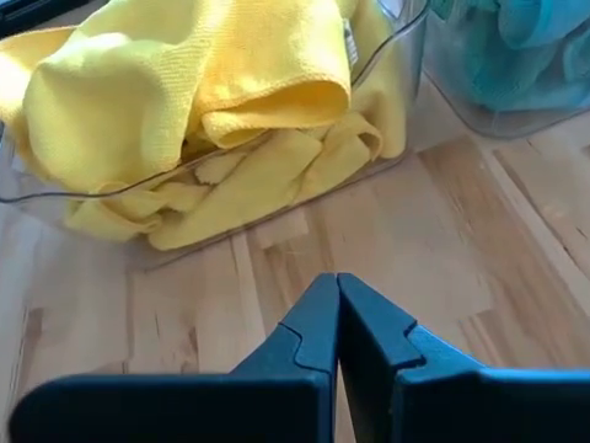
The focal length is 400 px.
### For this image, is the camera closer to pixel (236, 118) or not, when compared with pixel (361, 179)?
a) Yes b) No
a

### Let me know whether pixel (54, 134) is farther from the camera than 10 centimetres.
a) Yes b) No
a

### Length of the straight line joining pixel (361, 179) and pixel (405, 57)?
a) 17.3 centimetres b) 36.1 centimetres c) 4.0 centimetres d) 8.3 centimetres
d

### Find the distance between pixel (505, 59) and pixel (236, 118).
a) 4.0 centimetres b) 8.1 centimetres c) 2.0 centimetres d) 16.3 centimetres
d

